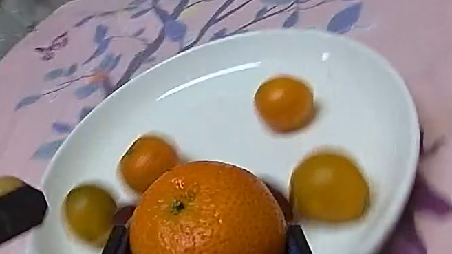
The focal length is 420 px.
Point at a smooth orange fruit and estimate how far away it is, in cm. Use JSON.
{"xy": [207, 227], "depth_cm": 10.5}
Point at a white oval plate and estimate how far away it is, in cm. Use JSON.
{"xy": [196, 97], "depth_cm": 34.7}
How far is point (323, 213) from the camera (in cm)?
20.2
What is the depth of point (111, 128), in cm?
34.5
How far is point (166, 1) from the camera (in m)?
0.565
